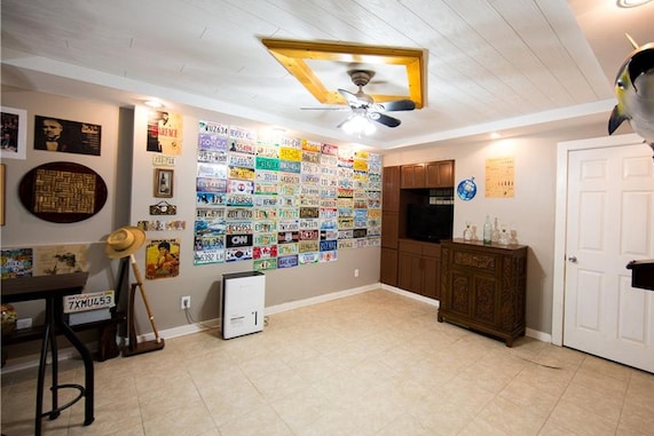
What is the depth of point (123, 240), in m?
2.719
